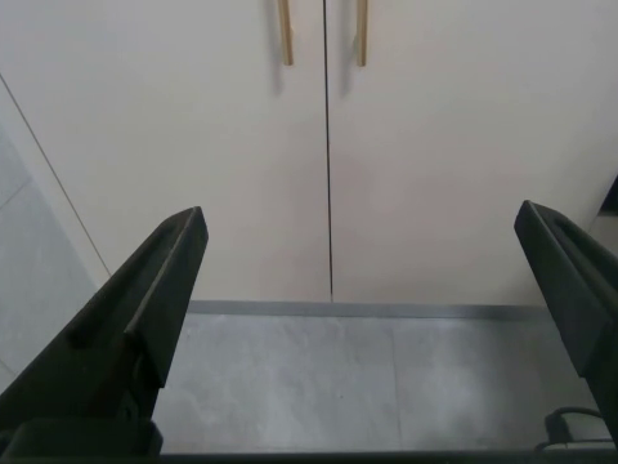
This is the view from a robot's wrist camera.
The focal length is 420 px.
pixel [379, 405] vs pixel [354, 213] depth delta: 121 mm.
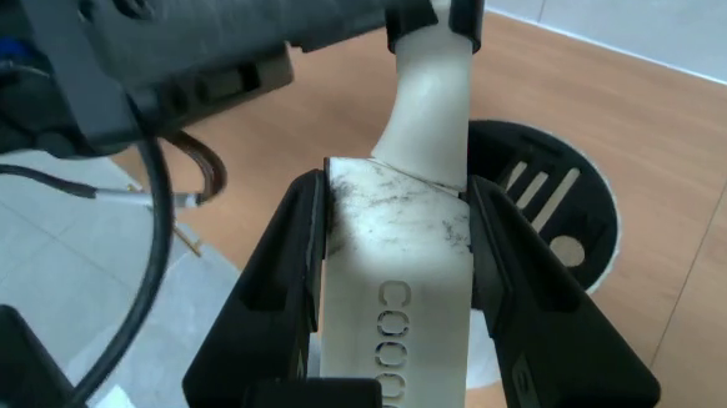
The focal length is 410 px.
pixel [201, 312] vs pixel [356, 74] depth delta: 650 mm.
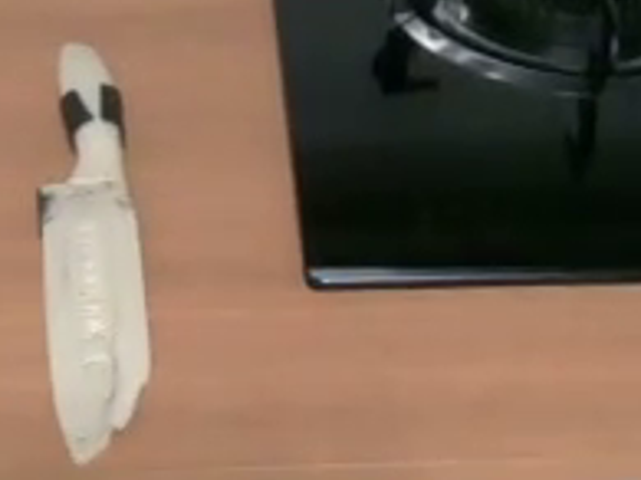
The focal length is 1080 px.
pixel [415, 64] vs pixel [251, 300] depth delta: 107 mm.
